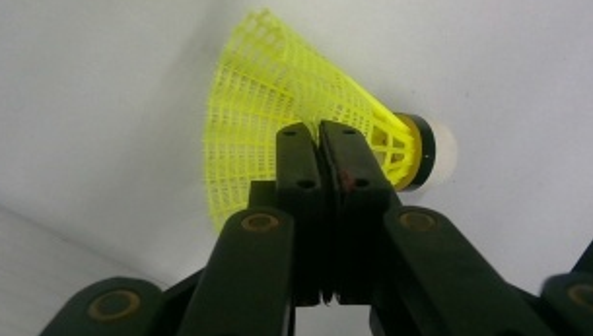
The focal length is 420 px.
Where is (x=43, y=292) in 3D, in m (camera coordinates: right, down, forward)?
(-0.082, 0.041, 0.134)

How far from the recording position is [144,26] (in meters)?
0.128

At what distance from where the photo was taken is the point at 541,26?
16.5cm

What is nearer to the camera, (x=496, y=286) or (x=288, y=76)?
(x=496, y=286)

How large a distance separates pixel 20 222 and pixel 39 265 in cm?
1.5

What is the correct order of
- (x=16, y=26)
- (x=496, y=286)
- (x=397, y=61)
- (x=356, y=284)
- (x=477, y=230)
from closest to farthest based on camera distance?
(x=496, y=286) < (x=356, y=284) < (x=16, y=26) < (x=397, y=61) < (x=477, y=230)

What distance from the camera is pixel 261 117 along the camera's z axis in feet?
0.418

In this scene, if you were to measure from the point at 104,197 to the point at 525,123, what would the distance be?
0.531 ft

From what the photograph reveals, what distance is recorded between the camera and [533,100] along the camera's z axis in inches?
6.73

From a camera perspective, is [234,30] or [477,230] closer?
[234,30]

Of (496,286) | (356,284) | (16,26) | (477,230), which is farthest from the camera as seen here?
(477,230)

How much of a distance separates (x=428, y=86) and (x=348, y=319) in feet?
0.316

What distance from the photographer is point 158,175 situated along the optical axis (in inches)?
5.41

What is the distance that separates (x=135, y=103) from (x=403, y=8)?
9.6cm

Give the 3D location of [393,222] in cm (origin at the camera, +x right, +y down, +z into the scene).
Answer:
(1.8, 1.0, 7.8)

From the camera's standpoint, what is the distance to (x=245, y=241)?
2.86 inches

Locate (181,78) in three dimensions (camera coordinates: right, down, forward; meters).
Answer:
(-0.036, -0.028, 0.134)

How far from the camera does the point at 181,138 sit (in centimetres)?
13.7

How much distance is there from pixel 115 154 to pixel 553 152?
6.77 inches

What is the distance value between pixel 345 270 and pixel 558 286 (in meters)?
0.038

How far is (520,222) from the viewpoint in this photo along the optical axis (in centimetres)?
18.2

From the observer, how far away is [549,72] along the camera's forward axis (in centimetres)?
17.0

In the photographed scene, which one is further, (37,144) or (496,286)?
(37,144)
